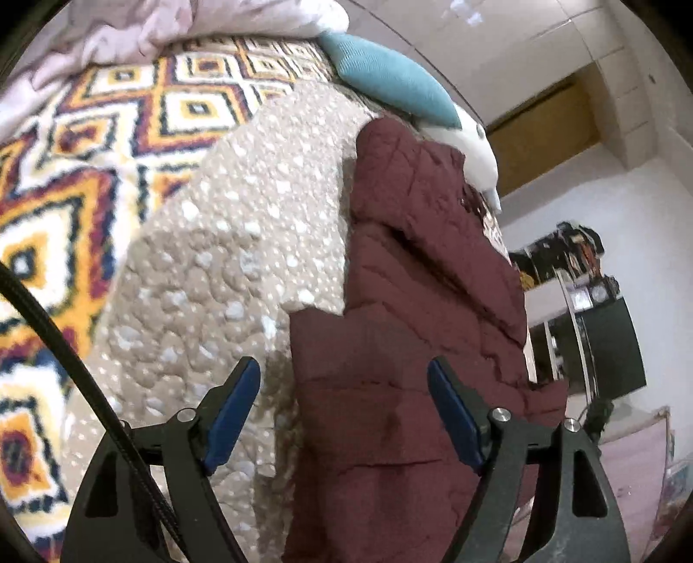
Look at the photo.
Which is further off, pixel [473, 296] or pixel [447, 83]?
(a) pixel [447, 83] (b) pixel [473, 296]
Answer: a
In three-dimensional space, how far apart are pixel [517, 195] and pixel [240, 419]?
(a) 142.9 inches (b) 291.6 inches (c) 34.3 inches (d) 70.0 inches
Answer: a
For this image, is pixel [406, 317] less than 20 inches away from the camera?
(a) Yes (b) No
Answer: a
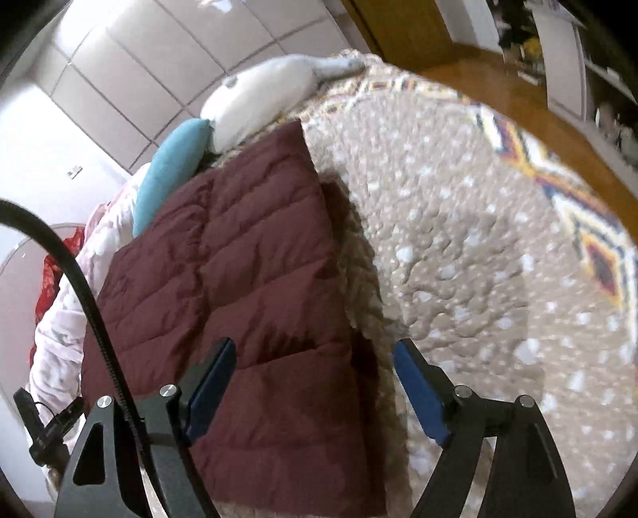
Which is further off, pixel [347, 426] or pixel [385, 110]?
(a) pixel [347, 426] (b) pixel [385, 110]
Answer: b
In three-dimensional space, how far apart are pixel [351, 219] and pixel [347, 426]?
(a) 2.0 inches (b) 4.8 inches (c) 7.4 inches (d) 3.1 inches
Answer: c
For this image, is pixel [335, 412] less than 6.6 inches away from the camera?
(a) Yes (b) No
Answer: a
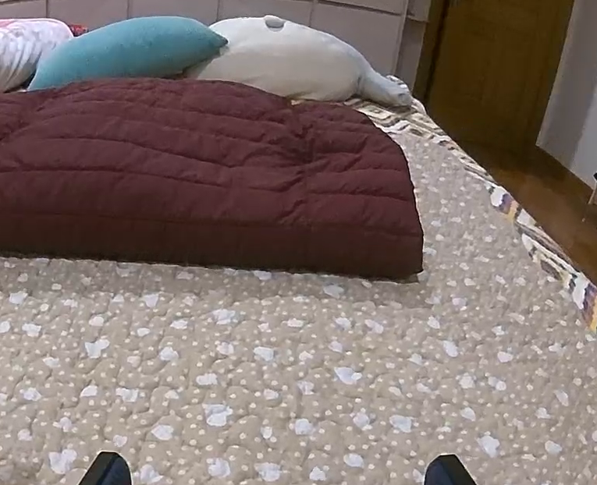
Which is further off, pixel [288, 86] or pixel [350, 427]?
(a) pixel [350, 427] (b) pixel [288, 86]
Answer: b
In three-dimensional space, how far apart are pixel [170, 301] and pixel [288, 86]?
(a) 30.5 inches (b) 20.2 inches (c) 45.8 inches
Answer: a
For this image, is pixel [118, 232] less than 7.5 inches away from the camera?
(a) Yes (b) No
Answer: b
